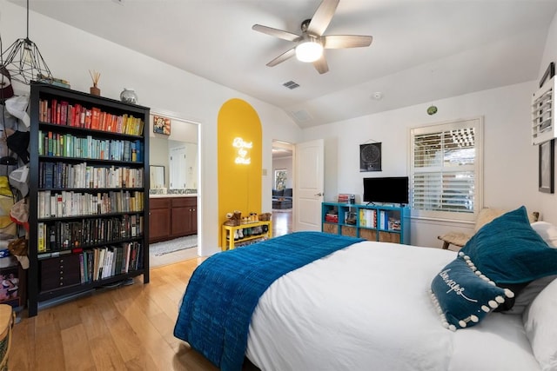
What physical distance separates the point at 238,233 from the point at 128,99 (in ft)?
7.69

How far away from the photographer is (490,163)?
3.29m

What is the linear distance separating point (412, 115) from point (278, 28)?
274 cm

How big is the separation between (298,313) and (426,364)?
19.7 inches

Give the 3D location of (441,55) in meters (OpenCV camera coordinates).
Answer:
(2.01, -1.61, 2.89)

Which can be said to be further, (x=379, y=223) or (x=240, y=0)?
(x=379, y=223)

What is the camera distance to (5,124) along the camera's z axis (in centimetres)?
204

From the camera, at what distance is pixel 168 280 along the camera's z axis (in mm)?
2785

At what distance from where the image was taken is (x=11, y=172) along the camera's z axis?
2.03m

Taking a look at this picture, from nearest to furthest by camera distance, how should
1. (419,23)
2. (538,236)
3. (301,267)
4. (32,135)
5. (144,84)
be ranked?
1. (538,236)
2. (301,267)
3. (32,135)
4. (419,23)
5. (144,84)

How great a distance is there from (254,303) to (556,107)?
7.74 ft

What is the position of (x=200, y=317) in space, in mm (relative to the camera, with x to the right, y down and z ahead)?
(-473, 803, 1422)

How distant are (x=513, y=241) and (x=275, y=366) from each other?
1.19 m

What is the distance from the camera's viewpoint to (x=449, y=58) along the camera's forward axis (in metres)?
2.96

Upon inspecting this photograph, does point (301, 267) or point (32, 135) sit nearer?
point (301, 267)

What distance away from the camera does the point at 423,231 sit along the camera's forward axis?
12.7ft

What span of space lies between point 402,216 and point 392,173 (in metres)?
0.85

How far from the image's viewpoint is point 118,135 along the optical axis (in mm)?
2615

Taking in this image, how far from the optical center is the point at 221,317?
51.4 inches

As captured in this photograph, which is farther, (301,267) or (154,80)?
(154,80)

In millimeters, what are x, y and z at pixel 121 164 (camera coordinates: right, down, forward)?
(-1820, -242, 2713)

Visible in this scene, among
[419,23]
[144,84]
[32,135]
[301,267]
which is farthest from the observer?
[144,84]

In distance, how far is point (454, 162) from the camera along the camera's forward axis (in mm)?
3592
